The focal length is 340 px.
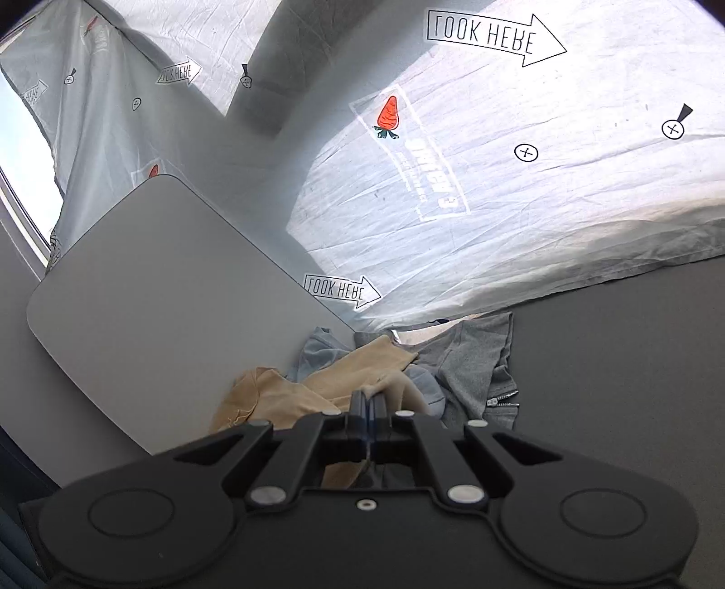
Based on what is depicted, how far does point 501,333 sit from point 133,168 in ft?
2.416

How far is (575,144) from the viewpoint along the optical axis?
0.967 feet

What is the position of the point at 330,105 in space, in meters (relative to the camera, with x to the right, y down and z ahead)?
(-0.056, -0.296, 0.408)

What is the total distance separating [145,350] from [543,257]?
2.007ft

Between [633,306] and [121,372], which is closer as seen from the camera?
[633,306]

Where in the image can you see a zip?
(494, 403)

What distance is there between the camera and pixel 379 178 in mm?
481

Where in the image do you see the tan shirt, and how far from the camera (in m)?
(317, 390), 0.468 m

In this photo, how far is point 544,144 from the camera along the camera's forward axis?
317 millimetres

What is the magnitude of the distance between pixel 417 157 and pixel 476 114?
112 millimetres

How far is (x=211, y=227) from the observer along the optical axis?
53.8cm

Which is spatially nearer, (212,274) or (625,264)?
(625,264)

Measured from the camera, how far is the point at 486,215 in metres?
0.444

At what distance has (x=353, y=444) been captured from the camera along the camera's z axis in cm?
9.2

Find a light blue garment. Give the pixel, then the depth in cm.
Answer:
(317, 349), 54.2 cm

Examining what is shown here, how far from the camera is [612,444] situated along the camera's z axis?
234 millimetres

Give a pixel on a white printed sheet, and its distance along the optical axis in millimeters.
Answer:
[499,181], 393 millimeters

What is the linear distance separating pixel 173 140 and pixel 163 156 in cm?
3.8

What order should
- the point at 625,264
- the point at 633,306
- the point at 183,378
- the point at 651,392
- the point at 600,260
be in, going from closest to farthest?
the point at 651,392 → the point at 633,306 → the point at 625,264 → the point at 600,260 → the point at 183,378

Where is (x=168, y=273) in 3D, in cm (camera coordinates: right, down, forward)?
(-33.0, -6.7, 47.9)

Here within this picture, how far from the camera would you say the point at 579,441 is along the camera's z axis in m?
0.265
